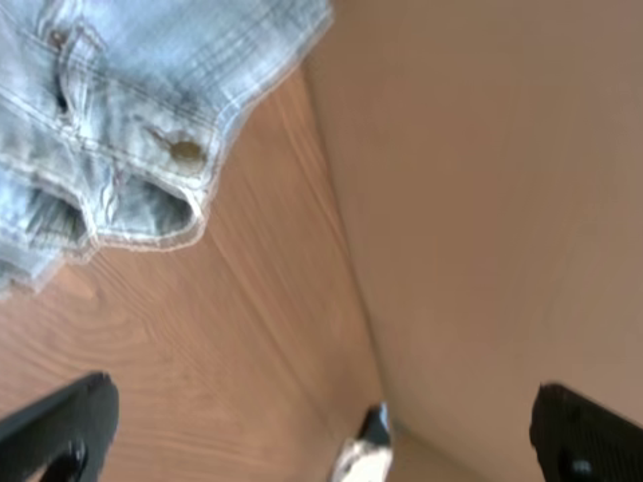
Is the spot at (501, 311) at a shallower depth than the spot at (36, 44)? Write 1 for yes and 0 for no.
0
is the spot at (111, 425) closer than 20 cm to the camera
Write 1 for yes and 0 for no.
1
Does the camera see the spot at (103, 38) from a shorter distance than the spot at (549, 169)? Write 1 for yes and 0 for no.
1
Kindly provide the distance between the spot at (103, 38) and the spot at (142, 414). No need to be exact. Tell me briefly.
Measured point to point, the spot at (103, 38) and the spot at (142, 414) are 27 cm apart.
